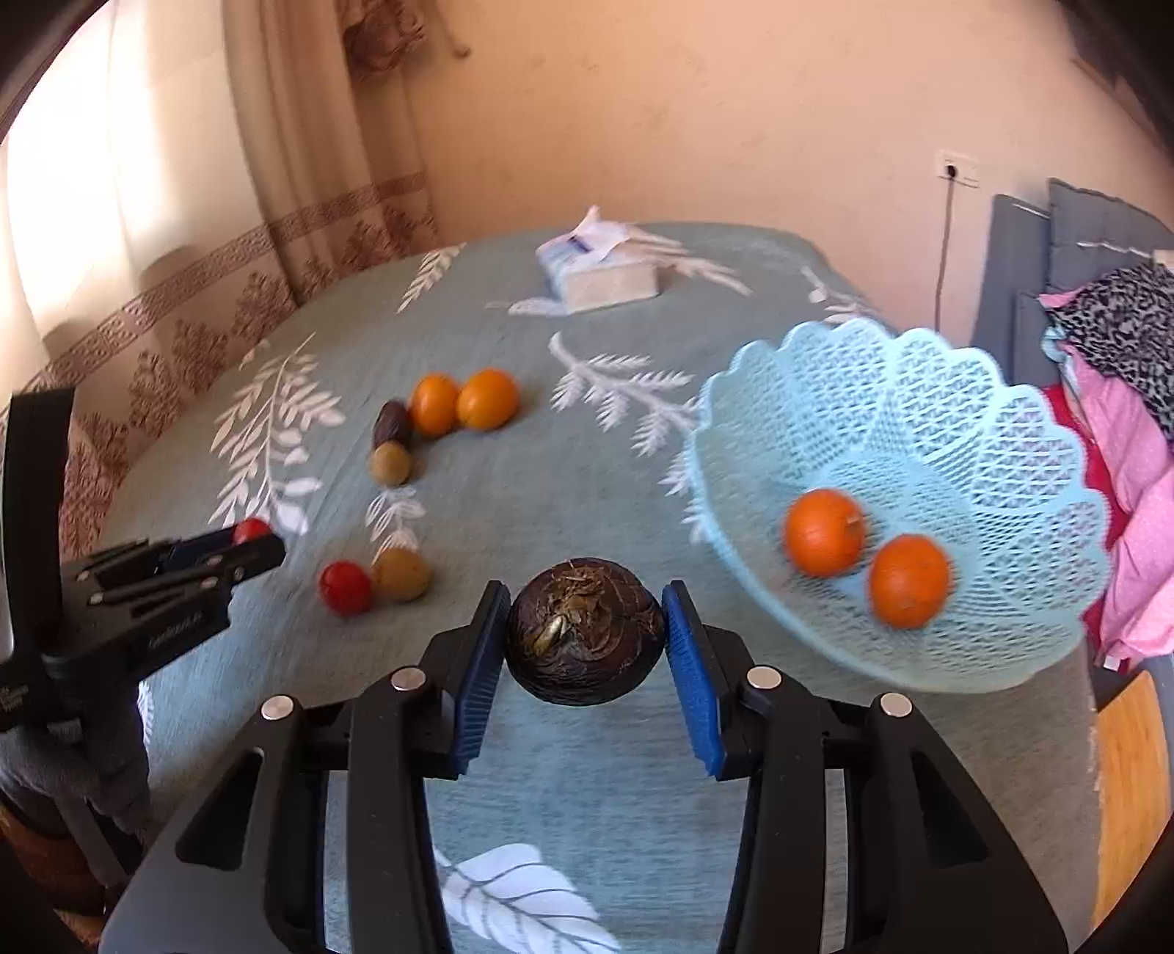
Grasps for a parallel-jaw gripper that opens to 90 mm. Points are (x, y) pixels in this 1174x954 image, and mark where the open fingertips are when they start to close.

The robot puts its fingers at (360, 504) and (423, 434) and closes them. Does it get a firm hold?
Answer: No

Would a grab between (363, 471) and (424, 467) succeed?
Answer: Yes

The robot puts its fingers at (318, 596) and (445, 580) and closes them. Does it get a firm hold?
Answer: Yes

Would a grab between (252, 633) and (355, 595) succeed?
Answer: No

